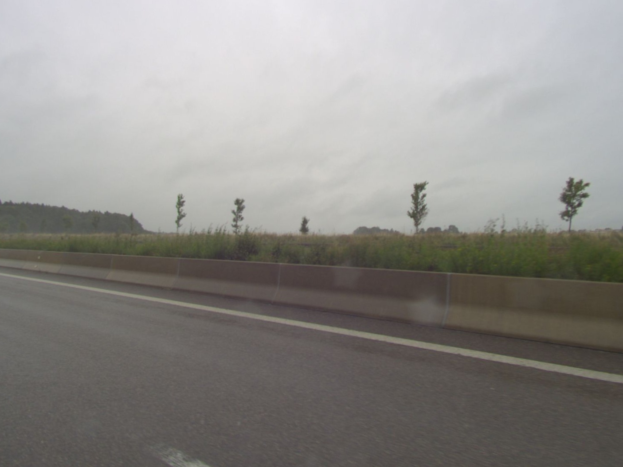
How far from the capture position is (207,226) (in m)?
12.1

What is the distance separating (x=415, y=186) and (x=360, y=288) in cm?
2738

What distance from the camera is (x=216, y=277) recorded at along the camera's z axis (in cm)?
1025

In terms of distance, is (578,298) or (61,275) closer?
(578,298)

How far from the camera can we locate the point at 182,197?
174 feet

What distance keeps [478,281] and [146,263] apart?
887 cm

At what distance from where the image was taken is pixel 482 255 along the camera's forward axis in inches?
280

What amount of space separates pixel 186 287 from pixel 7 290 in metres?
5.35

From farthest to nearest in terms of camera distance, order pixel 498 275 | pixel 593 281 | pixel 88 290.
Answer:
1. pixel 88 290
2. pixel 498 275
3. pixel 593 281

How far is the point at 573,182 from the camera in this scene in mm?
27197

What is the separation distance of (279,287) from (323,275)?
1.21 m

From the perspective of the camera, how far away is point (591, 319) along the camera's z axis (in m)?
5.82

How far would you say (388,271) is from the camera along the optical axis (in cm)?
760

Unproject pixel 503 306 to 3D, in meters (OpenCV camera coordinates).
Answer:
(2.71, 1.00, 6.42)

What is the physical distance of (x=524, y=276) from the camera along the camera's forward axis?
642cm

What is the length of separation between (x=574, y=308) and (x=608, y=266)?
2.50ft

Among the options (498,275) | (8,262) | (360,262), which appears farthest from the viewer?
(8,262)

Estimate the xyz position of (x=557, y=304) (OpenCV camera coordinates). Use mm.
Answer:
(3206, 899, 5997)

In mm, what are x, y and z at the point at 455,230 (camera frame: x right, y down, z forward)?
(9489, -236, 29901)

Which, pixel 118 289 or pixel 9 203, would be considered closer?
pixel 9 203

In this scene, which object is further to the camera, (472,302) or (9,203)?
(472,302)

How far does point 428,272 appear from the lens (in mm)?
7210

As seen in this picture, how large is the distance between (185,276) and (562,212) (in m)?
25.2
